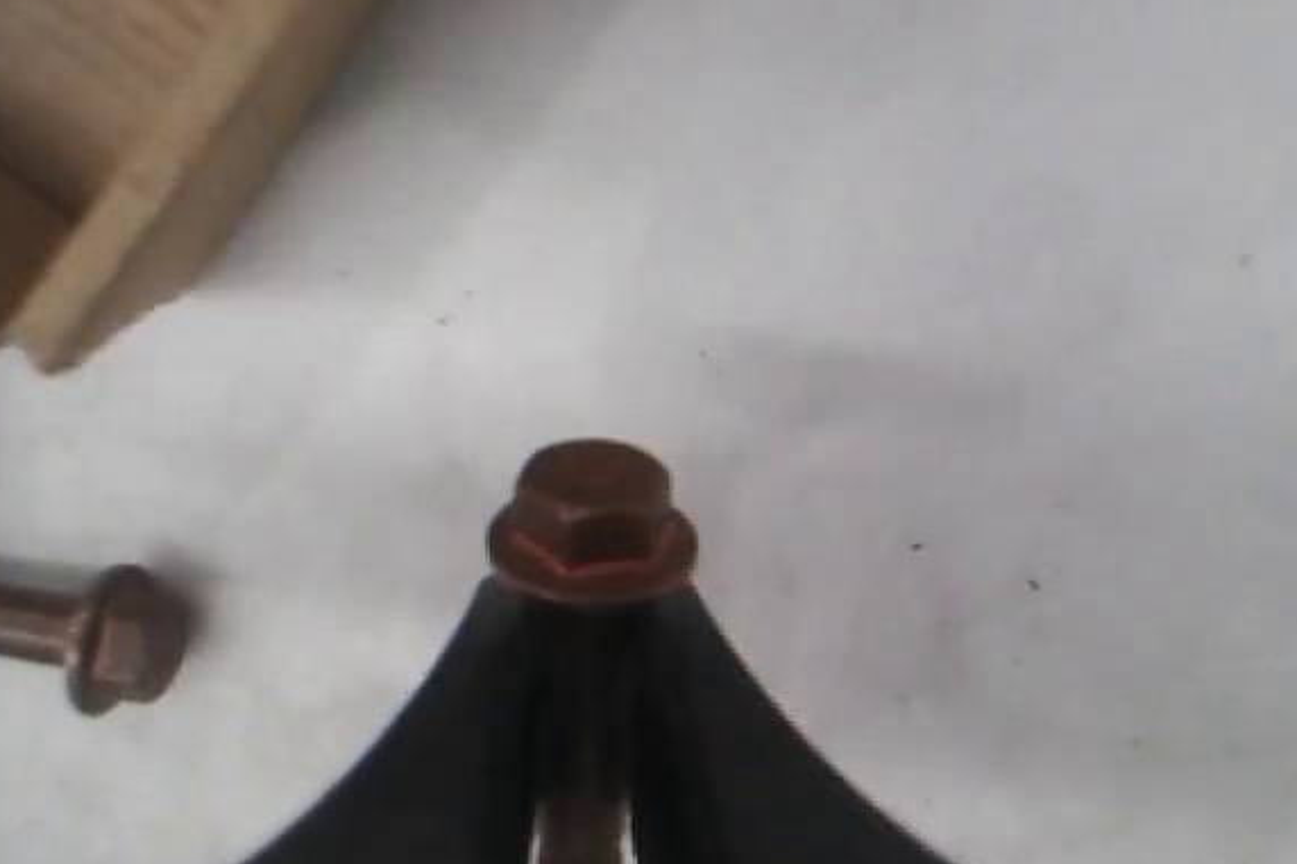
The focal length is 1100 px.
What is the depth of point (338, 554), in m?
0.160
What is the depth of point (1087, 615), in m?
0.158
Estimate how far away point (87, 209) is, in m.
0.146
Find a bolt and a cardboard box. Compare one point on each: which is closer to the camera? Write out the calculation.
Bolt: pixel (592, 534), depth ~ 10.0 cm
Cardboard box: pixel (103, 35), depth ~ 14.1 cm
Comparison: 10.0 < 14.1
Answer: bolt
